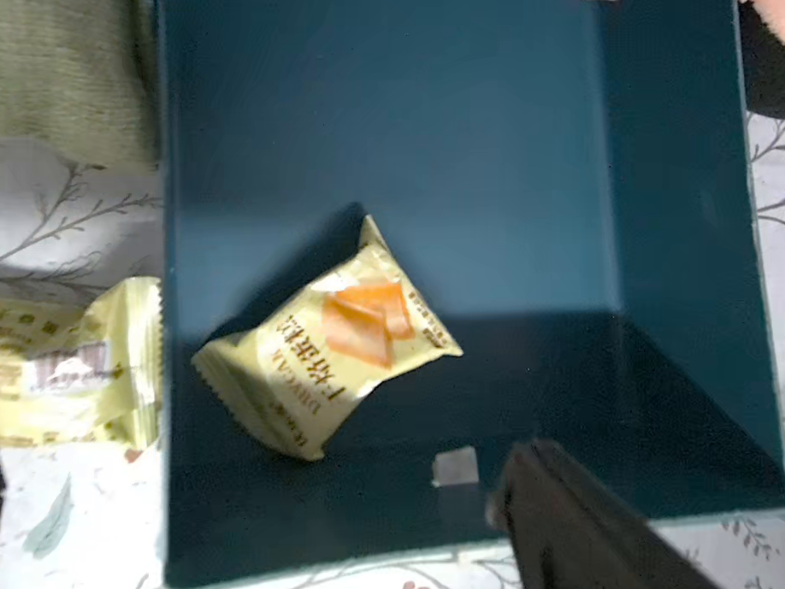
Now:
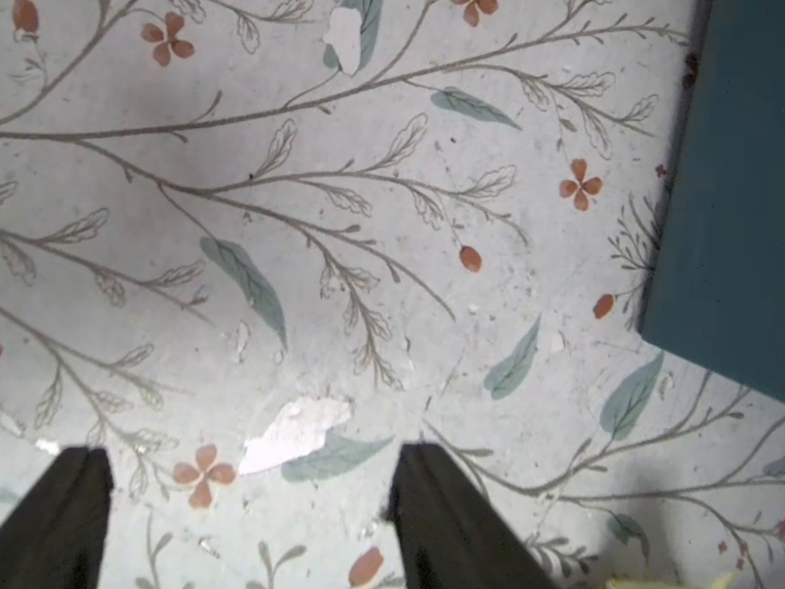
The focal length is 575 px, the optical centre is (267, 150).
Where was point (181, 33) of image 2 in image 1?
out of view
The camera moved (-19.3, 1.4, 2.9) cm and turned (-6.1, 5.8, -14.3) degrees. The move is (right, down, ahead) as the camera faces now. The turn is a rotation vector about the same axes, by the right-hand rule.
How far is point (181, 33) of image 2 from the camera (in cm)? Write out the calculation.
In image 1: out of view, so can't triangulate
Estimated depth ≈ 14.0 cm
